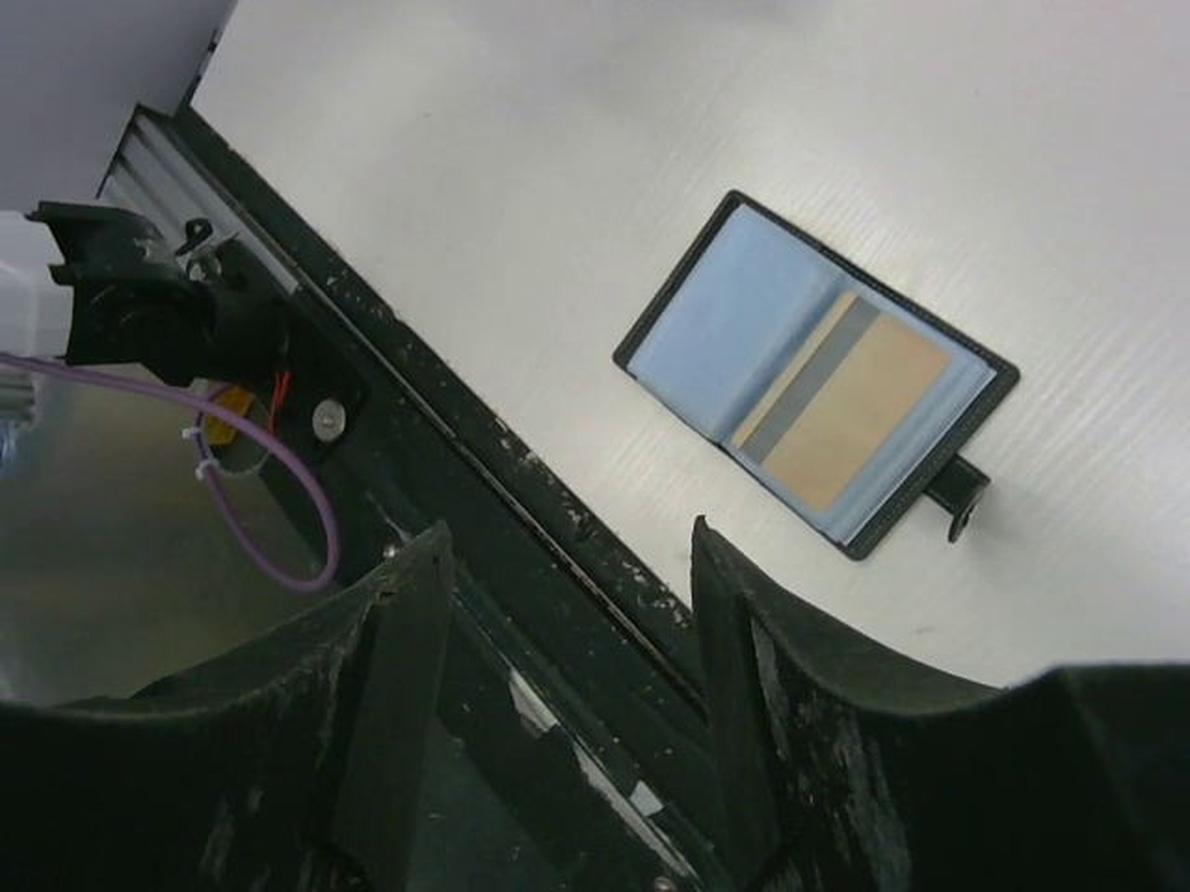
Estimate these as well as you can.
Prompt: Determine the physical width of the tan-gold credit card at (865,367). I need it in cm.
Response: 5.3 centimeters

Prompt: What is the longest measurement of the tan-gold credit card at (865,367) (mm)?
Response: 86 millimeters

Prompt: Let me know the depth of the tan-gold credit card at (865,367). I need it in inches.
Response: 12.4 inches

